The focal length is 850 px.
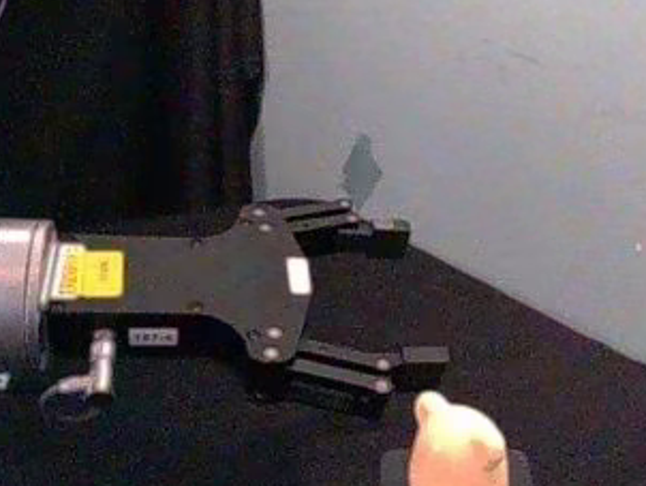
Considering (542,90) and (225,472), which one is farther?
(542,90)

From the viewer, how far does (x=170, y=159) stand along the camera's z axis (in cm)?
98.1

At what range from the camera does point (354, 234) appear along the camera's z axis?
0.376 metres

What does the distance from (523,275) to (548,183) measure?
80mm

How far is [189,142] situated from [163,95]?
0.208 ft

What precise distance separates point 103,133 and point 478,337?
0.540 m

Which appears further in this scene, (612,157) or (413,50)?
(413,50)

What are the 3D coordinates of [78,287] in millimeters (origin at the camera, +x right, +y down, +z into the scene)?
(-89, 16, 320)

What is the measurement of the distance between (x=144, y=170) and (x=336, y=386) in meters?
0.717

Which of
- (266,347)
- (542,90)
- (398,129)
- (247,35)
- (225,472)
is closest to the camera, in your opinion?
(266,347)

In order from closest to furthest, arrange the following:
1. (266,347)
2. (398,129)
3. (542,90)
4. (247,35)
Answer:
(266,347) < (542,90) < (398,129) < (247,35)

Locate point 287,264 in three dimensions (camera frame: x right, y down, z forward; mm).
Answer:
(-14, 8, 344)

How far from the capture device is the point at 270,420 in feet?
1.597

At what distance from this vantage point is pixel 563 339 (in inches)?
22.65

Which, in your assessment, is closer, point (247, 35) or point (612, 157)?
point (612, 157)

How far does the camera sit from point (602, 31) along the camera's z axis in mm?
527

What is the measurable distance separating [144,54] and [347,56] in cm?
26.4

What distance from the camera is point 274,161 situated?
0.972 m

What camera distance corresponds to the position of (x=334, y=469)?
444 mm

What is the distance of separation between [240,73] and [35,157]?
23.5 centimetres

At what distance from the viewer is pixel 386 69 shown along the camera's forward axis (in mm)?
747

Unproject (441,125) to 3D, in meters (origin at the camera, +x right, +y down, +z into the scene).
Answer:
(0.099, -0.098, 0.693)

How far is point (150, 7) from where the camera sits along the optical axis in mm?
933
